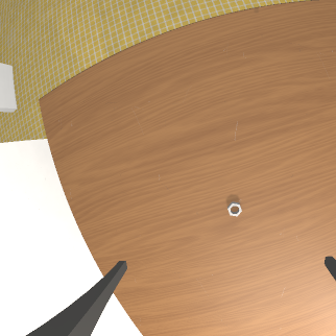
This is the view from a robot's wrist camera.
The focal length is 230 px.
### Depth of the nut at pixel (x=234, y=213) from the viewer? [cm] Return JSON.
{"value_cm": 22.3}

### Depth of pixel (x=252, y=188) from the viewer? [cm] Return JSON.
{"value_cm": 22.0}

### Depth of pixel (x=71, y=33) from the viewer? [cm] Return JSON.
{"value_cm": 115.1}

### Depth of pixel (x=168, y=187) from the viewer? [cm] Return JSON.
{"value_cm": 23.9}

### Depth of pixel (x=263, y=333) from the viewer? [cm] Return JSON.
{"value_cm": 24.2}

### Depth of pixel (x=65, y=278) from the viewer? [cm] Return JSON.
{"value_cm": 41.5}

